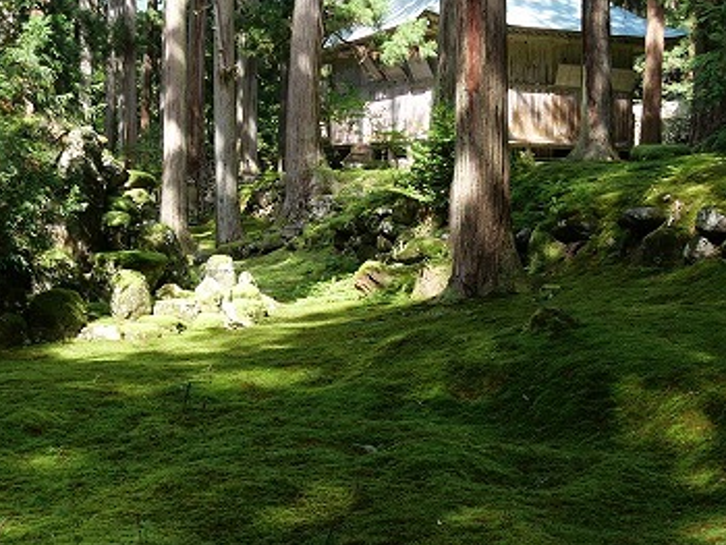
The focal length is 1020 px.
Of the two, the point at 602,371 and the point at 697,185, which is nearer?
the point at 602,371

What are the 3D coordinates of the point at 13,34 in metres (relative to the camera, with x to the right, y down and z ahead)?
(-3.70, -2.53, 10.69)

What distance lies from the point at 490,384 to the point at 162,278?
25.8 feet

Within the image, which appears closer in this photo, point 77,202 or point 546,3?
point 77,202

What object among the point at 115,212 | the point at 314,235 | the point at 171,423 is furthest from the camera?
the point at 314,235

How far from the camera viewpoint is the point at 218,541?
513cm

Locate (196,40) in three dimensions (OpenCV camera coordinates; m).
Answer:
(-4.37, -6.08, 26.35)

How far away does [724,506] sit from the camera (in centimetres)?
561

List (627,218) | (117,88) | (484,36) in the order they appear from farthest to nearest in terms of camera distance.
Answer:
(117,88), (627,218), (484,36)

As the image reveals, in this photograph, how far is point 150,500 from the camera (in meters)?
5.76

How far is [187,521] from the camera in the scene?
539 centimetres

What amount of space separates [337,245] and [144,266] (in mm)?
4340

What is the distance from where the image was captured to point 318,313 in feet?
43.2

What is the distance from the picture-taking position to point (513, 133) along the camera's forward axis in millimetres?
26551

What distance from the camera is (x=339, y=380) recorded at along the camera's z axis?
347 inches

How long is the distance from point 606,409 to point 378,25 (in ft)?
64.6

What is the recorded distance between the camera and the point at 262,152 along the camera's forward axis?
4405 cm

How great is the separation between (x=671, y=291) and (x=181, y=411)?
207 inches

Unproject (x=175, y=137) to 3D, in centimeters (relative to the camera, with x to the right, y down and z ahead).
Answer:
(-361, -260, 1947)

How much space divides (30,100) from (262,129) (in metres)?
35.2

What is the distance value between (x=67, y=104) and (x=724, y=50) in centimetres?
836

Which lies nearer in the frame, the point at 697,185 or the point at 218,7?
the point at 697,185

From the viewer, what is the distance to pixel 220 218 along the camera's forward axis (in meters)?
21.8
